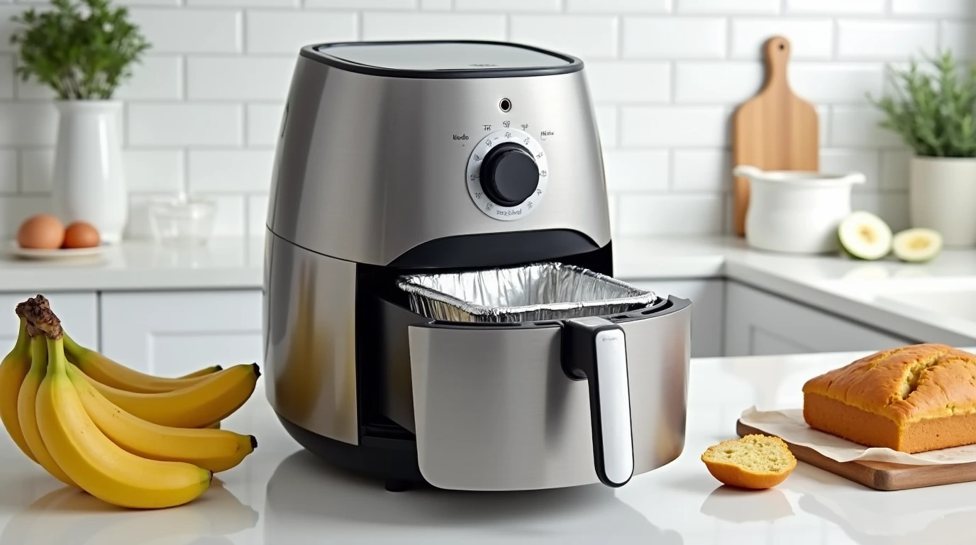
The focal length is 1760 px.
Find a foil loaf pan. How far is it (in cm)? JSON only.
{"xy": [522, 294], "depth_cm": 126.5}
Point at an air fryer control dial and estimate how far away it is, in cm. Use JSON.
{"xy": [506, 174], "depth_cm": 116.6}
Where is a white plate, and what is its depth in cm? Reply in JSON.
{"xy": [54, 252], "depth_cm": 215.6}
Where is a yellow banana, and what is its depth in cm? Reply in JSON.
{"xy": [163, 436], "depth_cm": 114.5}
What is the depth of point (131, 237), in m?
2.473
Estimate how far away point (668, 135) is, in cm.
263.0
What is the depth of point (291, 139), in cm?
122.6
